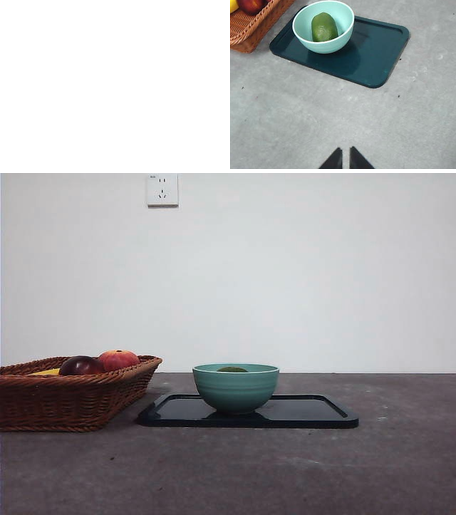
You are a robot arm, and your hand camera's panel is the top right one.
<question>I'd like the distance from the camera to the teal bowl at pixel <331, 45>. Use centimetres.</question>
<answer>42.6 centimetres, roughly.</answer>
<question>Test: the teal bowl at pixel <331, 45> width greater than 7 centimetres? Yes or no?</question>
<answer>yes</answer>
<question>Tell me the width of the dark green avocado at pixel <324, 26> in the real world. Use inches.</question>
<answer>Looks like 1.9 inches.</answer>
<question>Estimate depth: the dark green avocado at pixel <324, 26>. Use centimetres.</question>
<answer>The depth is 44.0 centimetres.</answer>
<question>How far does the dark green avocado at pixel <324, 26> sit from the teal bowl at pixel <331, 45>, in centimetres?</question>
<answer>roughly 4.3 centimetres</answer>
